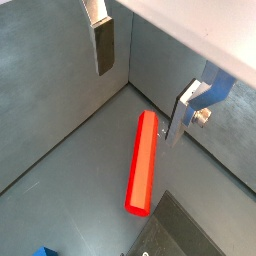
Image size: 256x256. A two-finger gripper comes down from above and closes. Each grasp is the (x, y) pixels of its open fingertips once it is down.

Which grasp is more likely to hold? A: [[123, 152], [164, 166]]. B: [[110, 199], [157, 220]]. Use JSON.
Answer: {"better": "A", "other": "off_balance"}

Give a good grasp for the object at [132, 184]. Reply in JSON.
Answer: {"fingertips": [[127, 155], [160, 163]]}

